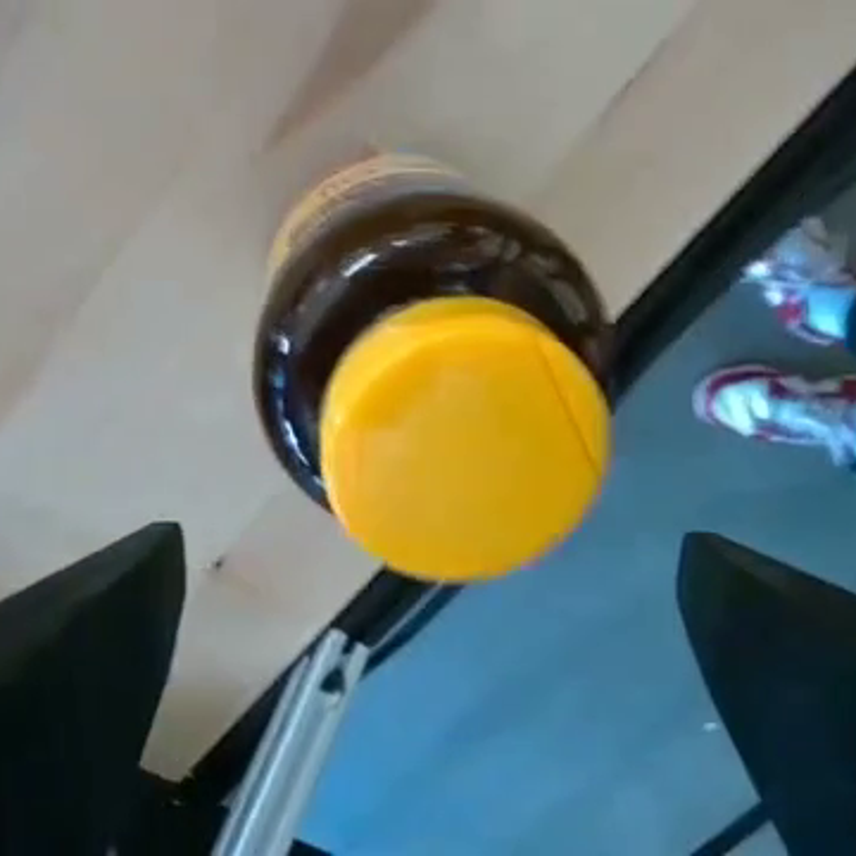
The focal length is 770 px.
If the yellow cap located at <467, 441> were packed so it is in the same image column as the brown bottle located at <319, 355>, would that mean pushing it left? Answer: yes
From the camera's view, which side of the brown bottle located at <319, 355> should I push, left or right, to slide it away from the yellow cap located at <467, 441>? Answer: right
